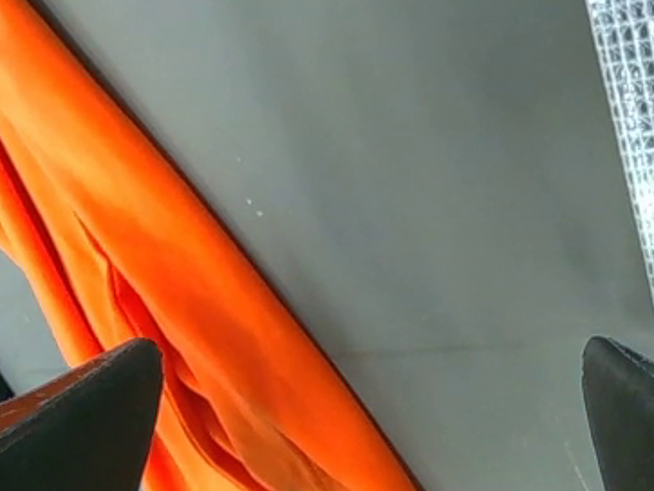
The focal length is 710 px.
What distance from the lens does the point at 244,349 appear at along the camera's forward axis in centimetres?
24.9

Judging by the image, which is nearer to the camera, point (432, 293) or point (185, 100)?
point (432, 293)

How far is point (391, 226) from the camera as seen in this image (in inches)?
7.50

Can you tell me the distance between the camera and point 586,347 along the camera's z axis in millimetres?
157

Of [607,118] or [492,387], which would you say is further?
[492,387]

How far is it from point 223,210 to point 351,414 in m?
0.083

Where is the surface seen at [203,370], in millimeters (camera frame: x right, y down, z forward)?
(-47, 48, 277)

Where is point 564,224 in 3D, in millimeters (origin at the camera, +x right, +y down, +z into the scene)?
(52, -5, 152)

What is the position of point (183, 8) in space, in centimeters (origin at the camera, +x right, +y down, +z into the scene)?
(-4.0, -6.6, 20.2)

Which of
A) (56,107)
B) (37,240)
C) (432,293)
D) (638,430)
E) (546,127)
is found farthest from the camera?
(37,240)

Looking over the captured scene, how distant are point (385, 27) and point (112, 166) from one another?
0.411 feet

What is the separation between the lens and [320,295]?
231 millimetres

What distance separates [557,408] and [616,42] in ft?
0.329

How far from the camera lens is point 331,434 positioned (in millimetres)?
246

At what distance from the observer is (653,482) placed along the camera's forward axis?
0.107 m

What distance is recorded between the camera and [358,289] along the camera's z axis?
0.215m

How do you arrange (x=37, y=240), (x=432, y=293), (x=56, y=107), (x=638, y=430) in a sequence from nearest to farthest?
(x=638, y=430)
(x=432, y=293)
(x=56, y=107)
(x=37, y=240)

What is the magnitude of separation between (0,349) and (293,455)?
0.379 m

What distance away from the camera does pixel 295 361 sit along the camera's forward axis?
245mm

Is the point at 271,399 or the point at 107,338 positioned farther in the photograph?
the point at 107,338

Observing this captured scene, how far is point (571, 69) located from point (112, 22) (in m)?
0.153

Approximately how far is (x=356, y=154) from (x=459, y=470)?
11.4cm

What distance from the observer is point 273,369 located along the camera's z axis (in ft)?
0.809
